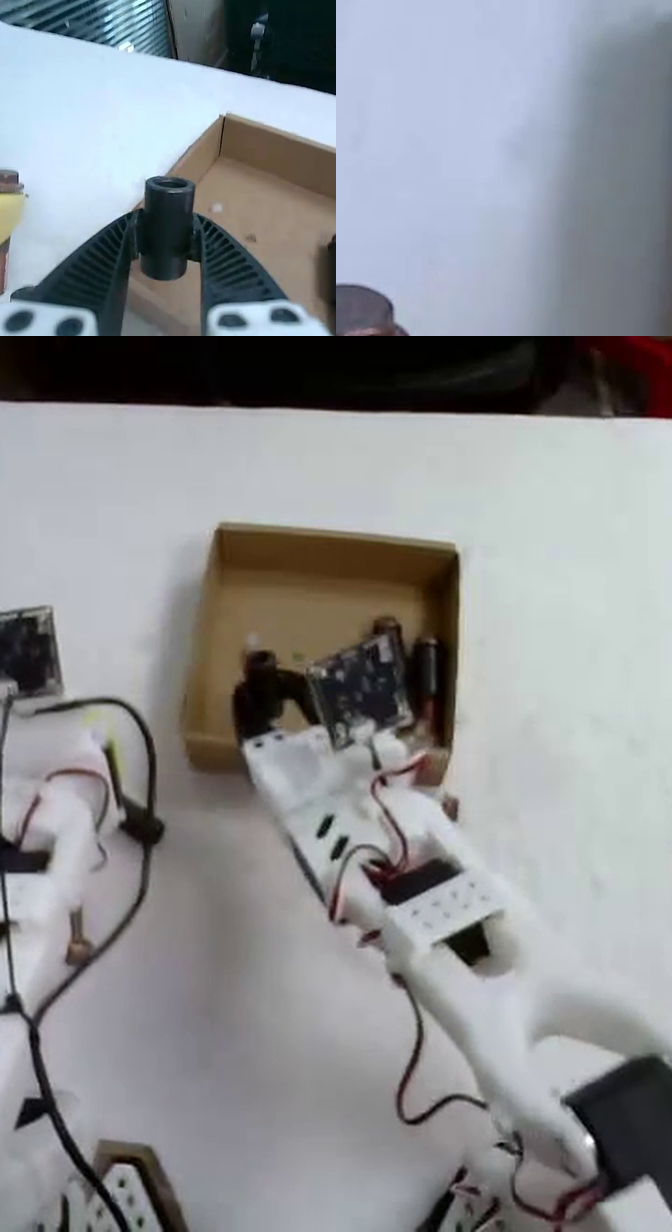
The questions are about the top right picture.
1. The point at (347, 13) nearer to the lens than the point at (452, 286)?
no
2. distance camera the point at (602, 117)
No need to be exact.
The range from the camera to the point at (602, 117) is 25cm.
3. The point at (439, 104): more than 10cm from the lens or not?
yes
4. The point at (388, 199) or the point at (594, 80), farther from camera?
Comparing the point at (388, 199) with the point at (594, 80), the object at greater depth is the point at (594, 80).
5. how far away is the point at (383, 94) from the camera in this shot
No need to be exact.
The estimated depth of the point at (383, 94) from the camera is 24cm.
